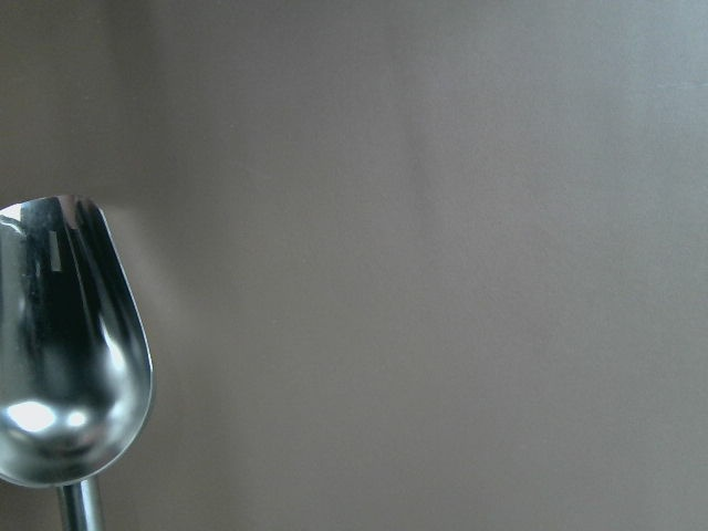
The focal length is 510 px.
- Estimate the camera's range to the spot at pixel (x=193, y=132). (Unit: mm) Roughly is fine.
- 289 mm.
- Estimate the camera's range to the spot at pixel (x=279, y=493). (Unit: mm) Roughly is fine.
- 311 mm.
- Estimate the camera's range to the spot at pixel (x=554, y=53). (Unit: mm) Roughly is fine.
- 301 mm.
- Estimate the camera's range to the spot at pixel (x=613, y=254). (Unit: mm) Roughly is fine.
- 315 mm.
